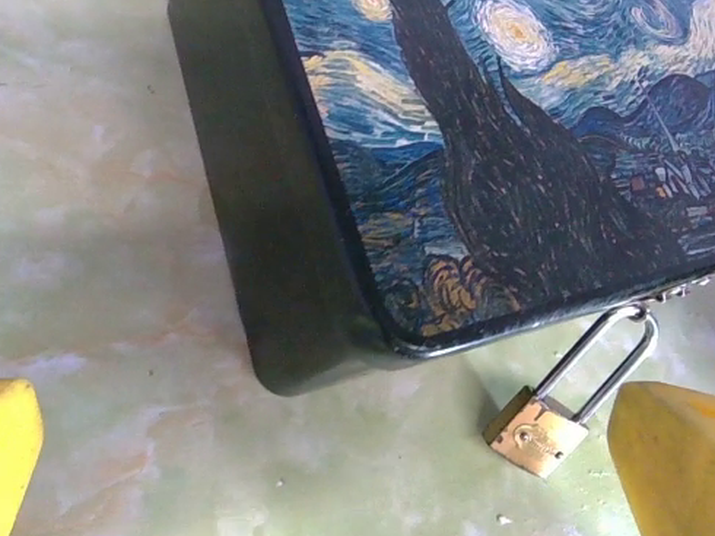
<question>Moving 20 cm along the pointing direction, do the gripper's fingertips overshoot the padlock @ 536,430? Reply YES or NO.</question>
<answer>YES</answer>
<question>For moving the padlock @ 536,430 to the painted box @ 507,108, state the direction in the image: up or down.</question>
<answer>up</answer>
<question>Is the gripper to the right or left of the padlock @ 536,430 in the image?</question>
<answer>left</answer>
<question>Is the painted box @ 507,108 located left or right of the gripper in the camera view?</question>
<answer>right</answer>
